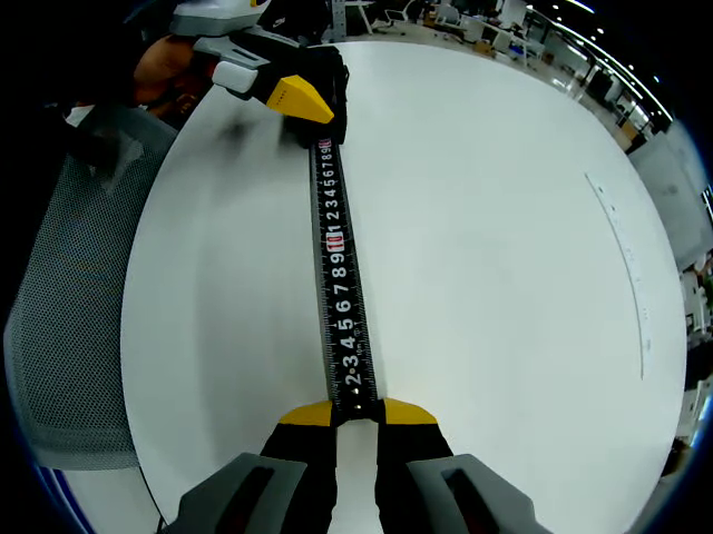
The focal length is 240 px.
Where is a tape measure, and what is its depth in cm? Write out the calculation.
Pixel: (342, 314)
Edge pixels: (318, 282), (359, 277)
Apparent size = sqrt((359 - 318)^2 + (282 - 277)^2) = 41 px
Real size: about 2.2 cm
Depth = focal length * real size / apparent size = 240 * 2.2 / 41 = 12.9 cm
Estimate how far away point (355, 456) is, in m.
0.113
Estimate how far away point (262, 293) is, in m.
0.140
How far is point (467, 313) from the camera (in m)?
0.135
